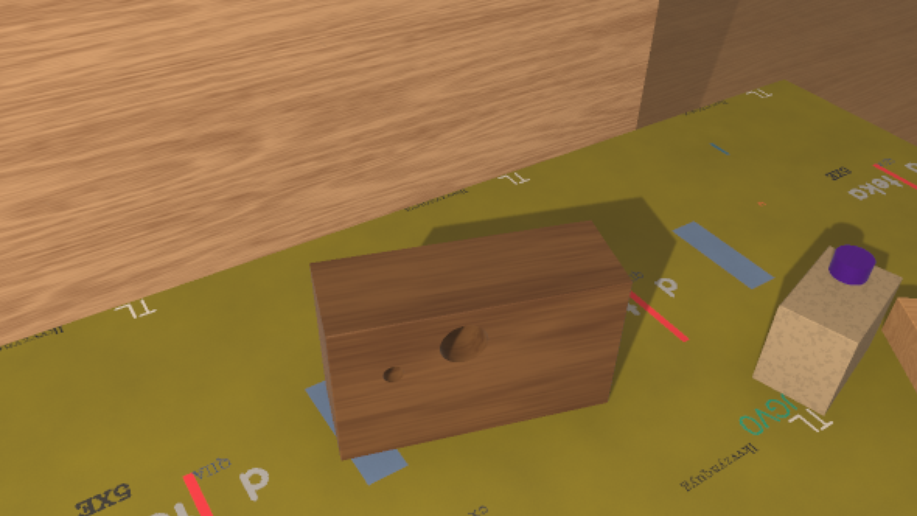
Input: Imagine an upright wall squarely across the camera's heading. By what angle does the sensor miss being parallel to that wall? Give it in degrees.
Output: 39
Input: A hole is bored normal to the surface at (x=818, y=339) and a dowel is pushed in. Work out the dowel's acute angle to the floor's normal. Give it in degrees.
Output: 90
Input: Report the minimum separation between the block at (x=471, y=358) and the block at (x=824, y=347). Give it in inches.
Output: 3.2
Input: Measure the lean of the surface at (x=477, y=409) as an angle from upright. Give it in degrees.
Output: 0
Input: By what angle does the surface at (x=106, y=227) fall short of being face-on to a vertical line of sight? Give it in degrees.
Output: 90
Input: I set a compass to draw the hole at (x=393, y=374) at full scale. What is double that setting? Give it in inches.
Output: 0.4
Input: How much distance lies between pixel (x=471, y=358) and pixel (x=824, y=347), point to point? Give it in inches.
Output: 6.6
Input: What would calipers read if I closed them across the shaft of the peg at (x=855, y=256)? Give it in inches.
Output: 0.8
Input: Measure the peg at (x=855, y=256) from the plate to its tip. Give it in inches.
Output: 0.4
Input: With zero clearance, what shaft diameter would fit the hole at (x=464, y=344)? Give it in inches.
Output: 0.8
